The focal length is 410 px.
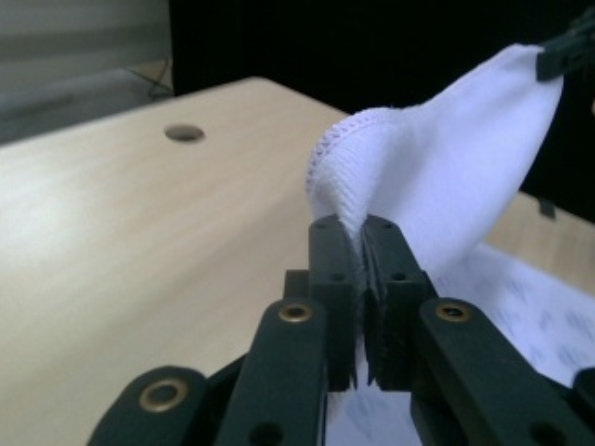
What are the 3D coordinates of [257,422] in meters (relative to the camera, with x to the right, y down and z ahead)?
(-0.005, 0.024, 0.049)

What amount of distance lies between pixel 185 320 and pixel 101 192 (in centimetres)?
17.8

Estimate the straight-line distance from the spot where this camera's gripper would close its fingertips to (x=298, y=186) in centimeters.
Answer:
36.2

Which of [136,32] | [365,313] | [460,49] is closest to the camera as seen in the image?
[365,313]

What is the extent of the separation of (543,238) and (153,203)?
45.1 cm

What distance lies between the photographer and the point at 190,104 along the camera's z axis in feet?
1.913

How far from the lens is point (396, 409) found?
10.65 inches

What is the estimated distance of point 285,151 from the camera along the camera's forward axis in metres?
0.530

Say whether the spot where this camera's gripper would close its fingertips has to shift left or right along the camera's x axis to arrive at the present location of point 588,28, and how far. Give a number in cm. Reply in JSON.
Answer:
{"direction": "right", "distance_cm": 22.6}

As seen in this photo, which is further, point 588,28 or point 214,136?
point 214,136

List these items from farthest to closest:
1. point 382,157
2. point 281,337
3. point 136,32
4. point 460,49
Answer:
point 136,32
point 460,49
point 382,157
point 281,337

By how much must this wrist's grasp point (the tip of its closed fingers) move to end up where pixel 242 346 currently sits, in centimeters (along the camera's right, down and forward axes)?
(-5.4, 8.4, 18.7)

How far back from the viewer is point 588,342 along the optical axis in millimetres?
343

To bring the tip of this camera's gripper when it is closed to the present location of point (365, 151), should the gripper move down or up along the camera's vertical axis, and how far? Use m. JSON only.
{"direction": "up", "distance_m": 0.032}

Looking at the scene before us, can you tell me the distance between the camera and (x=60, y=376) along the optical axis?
0.855ft

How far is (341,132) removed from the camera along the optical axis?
142 mm

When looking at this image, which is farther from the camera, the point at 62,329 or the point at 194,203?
the point at 194,203

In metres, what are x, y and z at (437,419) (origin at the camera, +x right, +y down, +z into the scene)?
(0.024, 0.033, 0.066)

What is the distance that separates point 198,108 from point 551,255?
19.52 inches

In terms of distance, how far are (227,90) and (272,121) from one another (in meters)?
0.116

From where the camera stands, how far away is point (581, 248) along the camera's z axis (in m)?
0.476

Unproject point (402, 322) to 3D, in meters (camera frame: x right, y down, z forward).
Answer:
(0.020, 0.019, 0.077)

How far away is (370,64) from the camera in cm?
109.4

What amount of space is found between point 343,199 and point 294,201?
0.332 meters

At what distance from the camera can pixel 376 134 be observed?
0.472 feet

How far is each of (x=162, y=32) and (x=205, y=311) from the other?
5.740 feet

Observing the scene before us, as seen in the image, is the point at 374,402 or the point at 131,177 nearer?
the point at 374,402
